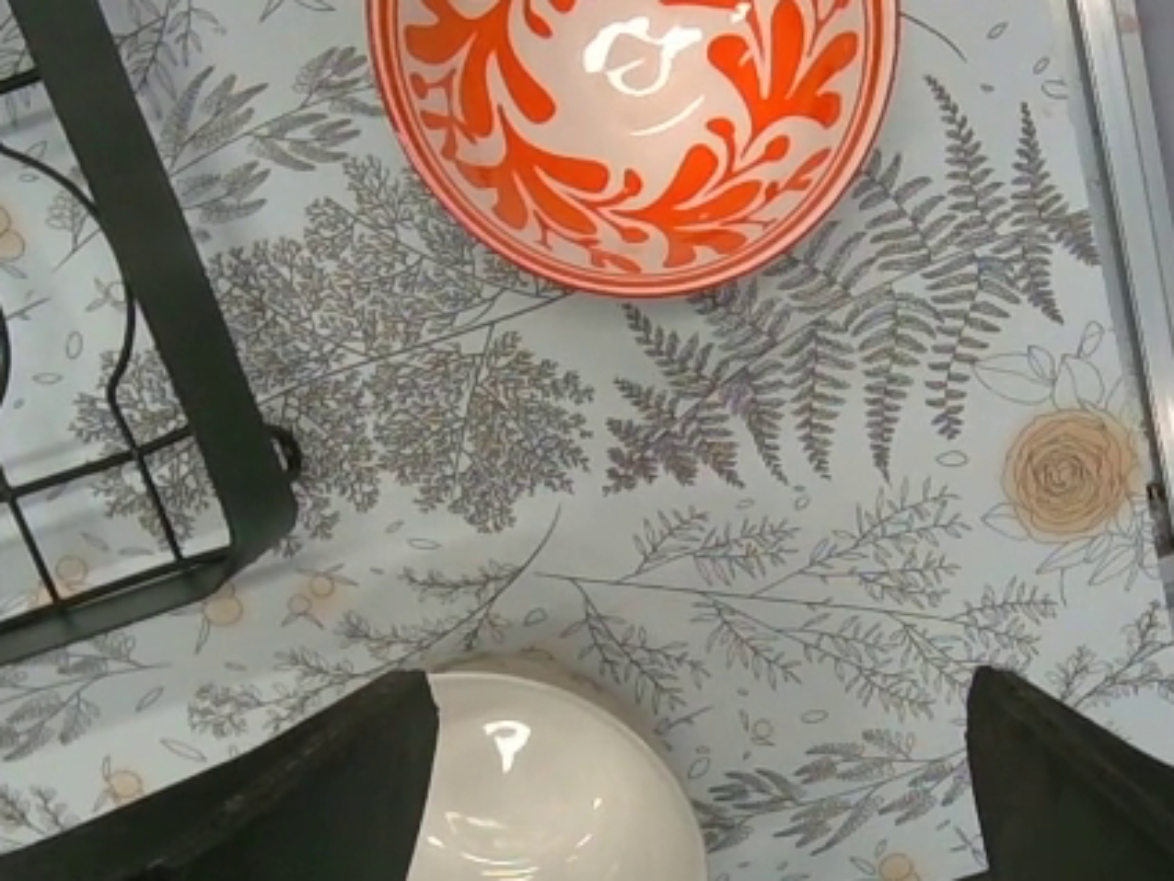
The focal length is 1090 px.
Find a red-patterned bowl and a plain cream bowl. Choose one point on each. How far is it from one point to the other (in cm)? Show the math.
Red-patterned bowl: pixel (636, 70), depth ≈ 27.7 cm
Plain cream bowl: pixel (556, 879), depth ≈ 33.1 cm
Difference in the image plane ≈ 22.5 cm
Depth difference = 33.1 − 27.7 = 5.4 cm
Distance = √(difference in the image plane² + depth difference²) = √(22.5² + 5.4²) = 23.1 cm
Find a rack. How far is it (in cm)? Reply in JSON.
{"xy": [64, 64], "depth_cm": 23.1}
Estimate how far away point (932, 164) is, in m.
0.301
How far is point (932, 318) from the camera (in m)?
0.312
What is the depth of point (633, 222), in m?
0.274
